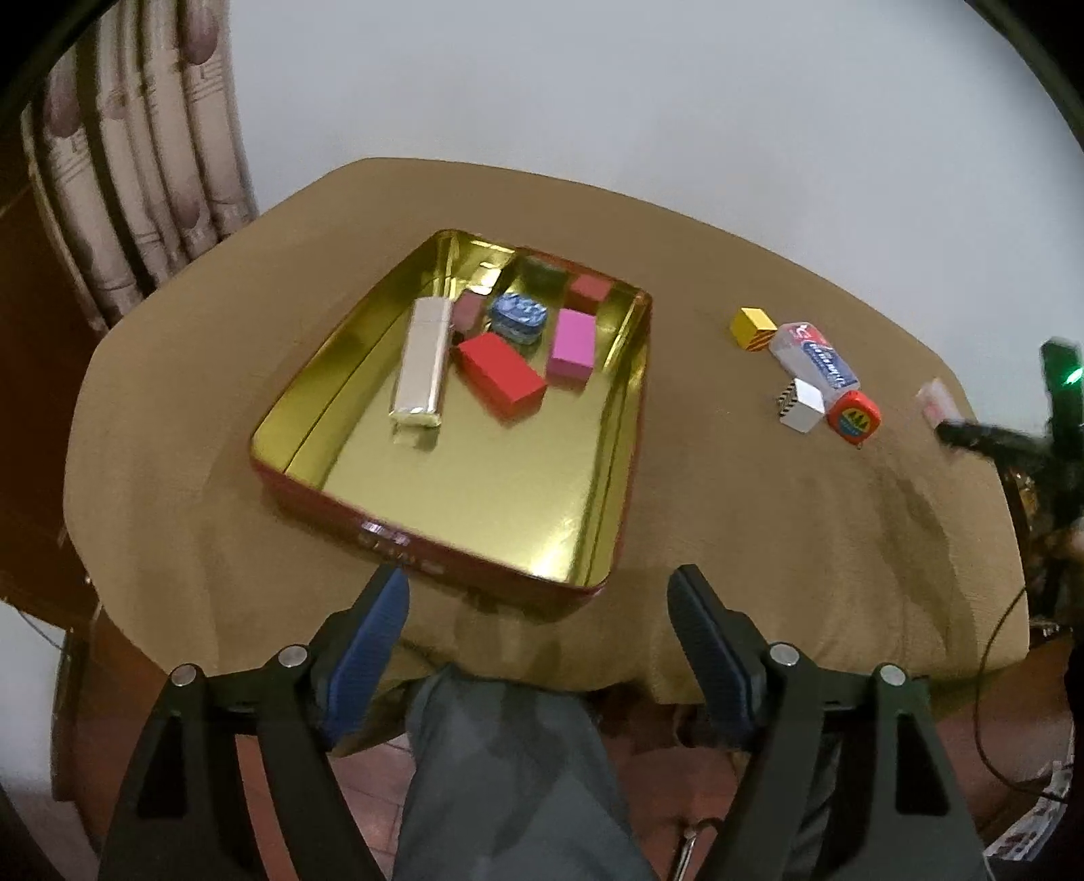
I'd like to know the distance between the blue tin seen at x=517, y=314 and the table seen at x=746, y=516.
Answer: 0.206 meters
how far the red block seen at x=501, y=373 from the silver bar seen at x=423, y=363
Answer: 0.048 meters
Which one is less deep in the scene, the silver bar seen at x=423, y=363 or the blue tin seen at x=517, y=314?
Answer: the silver bar
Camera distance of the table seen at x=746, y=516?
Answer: 0.249 meters
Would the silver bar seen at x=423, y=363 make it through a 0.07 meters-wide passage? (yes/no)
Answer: yes
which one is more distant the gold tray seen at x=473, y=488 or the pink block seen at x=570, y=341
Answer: the pink block
